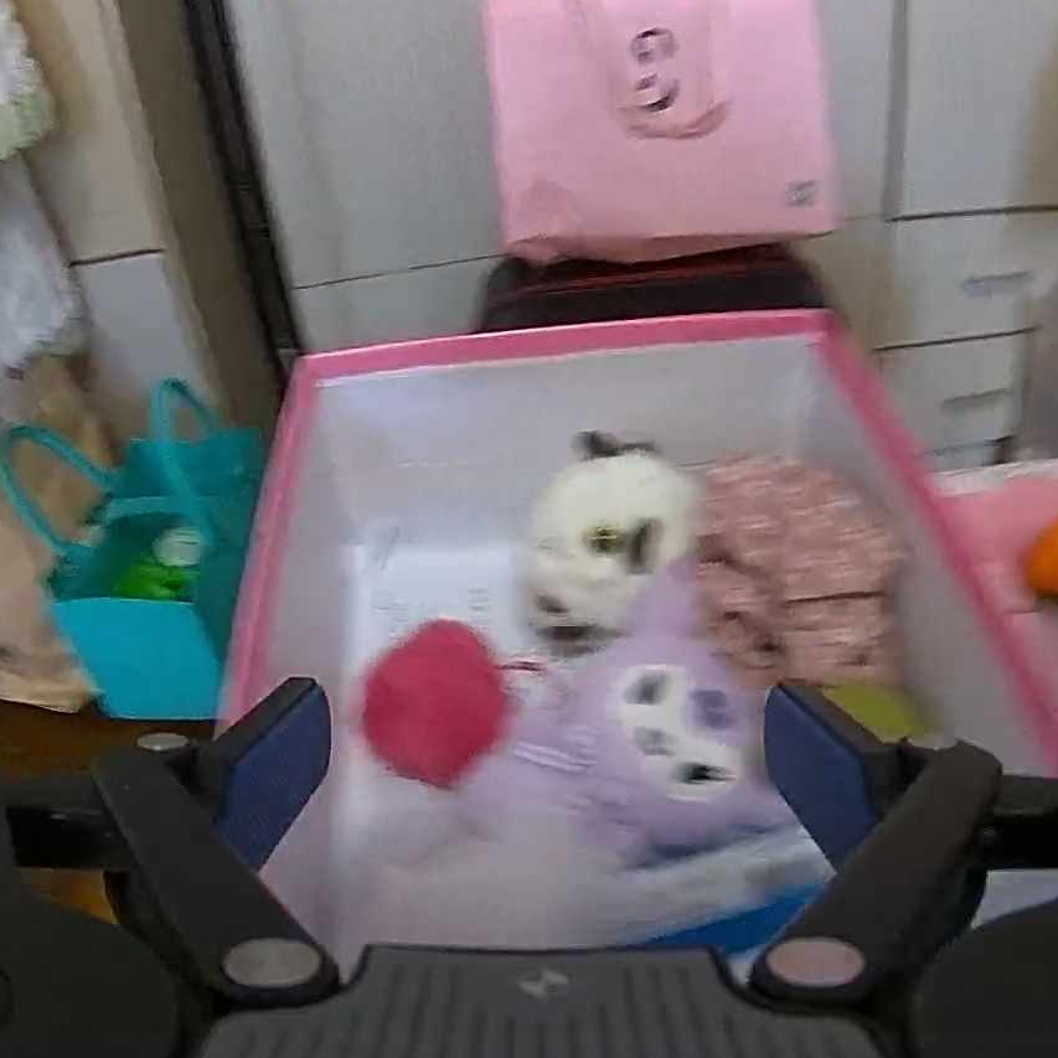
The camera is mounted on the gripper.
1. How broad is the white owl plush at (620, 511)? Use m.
In reality, the white owl plush at (620, 511) is 0.051m wide.
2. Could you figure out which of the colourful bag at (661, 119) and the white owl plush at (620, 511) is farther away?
For the colourful bag at (661, 119) versus the white owl plush at (620, 511), the deeper object is the colourful bag.
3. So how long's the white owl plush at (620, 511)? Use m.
The real-world length of the white owl plush at (620, 511) comes to approximately 0.079m.
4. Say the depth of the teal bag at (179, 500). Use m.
Seen from the camera, the teal bag at (179, 500) lies at a depth of 0.917m.
